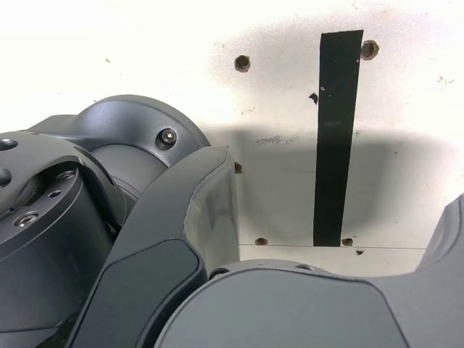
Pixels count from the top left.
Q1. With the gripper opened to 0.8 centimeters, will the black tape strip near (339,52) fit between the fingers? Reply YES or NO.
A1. NO

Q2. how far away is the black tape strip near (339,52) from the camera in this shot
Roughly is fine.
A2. 14 centimeters

